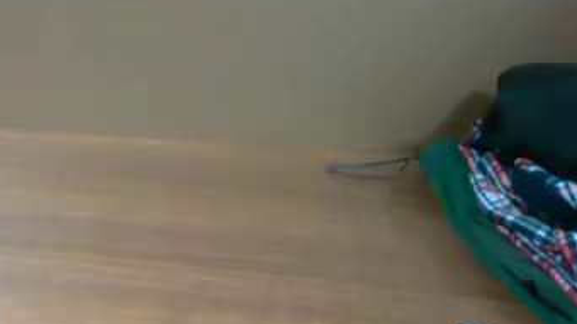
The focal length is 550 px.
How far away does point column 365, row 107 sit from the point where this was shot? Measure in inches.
24.2 in.

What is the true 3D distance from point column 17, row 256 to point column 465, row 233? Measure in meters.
Looks like 0.364 m.

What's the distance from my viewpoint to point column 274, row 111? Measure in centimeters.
The depth is 61.3 cm.

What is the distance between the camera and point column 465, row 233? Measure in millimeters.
Its depth is about 486 mm.

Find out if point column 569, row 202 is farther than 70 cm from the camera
No.

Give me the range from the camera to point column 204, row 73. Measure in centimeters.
58.8 cm or so.

